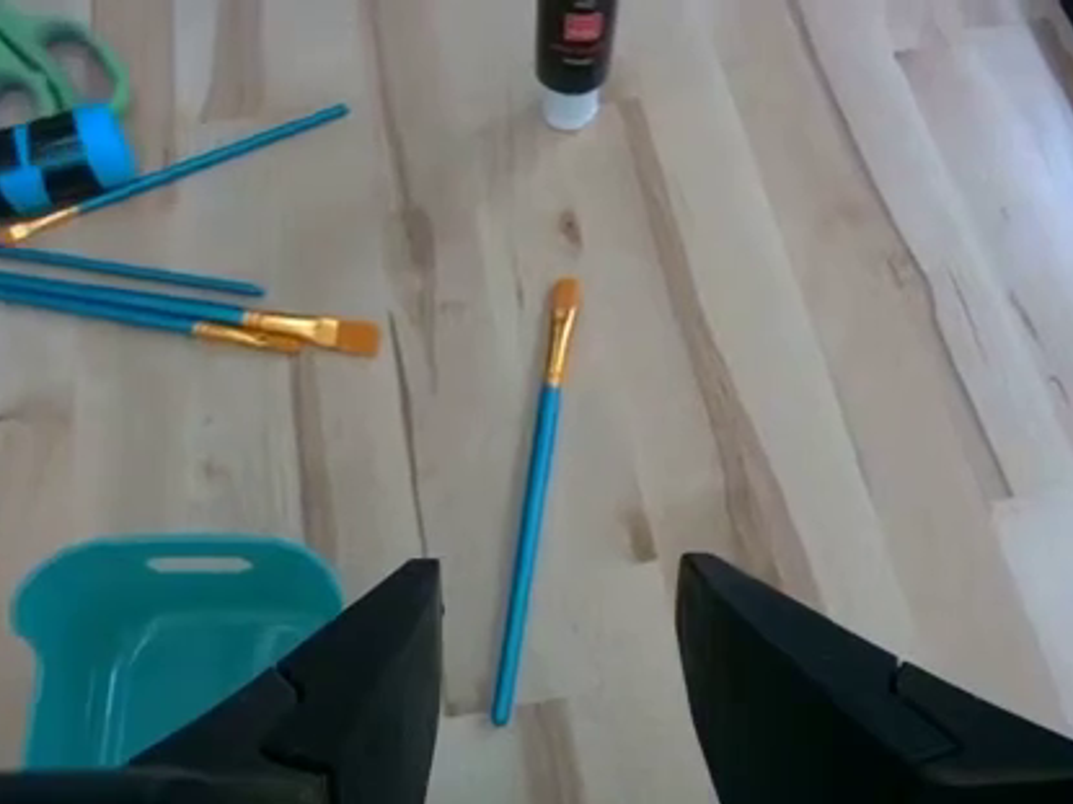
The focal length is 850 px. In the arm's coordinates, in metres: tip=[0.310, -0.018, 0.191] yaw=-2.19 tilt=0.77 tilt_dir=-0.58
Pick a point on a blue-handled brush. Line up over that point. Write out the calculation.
Blue-handled brush: at (567, 293)
Where the gripper would land: (552, 744)
Gap right in the picture ≈ 0.010 m
Gap up in the picture ≈ 0.183 m
Picture right, in the arm's axes = (cos(yaw), sin(yaw)) = (cos(-2.19), sin(-2.19)) = (-0.580, -0.814)
Picture up, in the arm's axes = (-sin(yaw), cos(yaw)) = (0.814, -0.580)
Move = gap right × picture right + gap up × picture up = 0.010 × (-0.580, -0.814) + 0.183 × (0.814, -0.580) = (0.143, -0.114) m
Goal = tip + move = (0.310, -0.018) + (0.143, -0.114) = (0.453, -0.132) m
Length of the move = √(0.143² + (-0.114)²) = 0.183 m
Lined up before moving (within 0.02 m)? 0.183 ≥ 0.02, so no
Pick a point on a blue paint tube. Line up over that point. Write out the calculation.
Blue paint tube: at (16, 171)
Where the gripper would land: (552, 744)
Gap right in the picture ≈ -0.222 m
Gap up in the picture ≈ 0.226 m
Picture right, in the arm's axes = (cos(yaw), sin(yaw)) = (cos(-2.19), sin(-2.19)) = (-0.580, -0.814)
Picture up, in the arm's axes = (-sin(yaw), cos(yaw)) = (0.814, -0.580)
Move = gap right × picture right + gap up × picture up = -0.222 × (-0.580, -0.814) + 0.226 × (0.814, -0.580) = (0.313, 0.050) m
Goal = tip + move = (0.310, -0.018) + (0.313, 0.050) = (0.623, 0.032) m
Length of the move = √(0.313² + 0.050²) = 0.317 m
Lined up before moving (within 0.02 m)? 0.317 ≥ 0.02, so no
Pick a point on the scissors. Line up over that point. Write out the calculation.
Scissors: at (40, 76)
Where the gripper would land: (552, 744)
Gap right in the picture ≈ -0.239 m
Gap up in the picture ≈ 0.301 m
Picture right, in the arm's axes = (cos(yaw), sin(yaw)) = (cos(-2.19), sin(-2.19)) = (-0.580, -0.814)
Picture up, in the arm's axes = (-sin(yaw), cos(yaw)) = (0.814, -0.580)
Move = gap right × picture right + gap up × picture up = -0.239 × (-0.580, -0.814) + 0.301 × (0.814, -0.580) = (0.384, 0.020) m
Goal = tip + move = (0.310, -0.018) + (0.384, 0.020) = (0.694, 0.002) m
Length of the move = √(0.384² + 0.020²) = 0.385 m
Lined up before moving (within 0.02 m)? 0.385 ≥ 0.02, so no
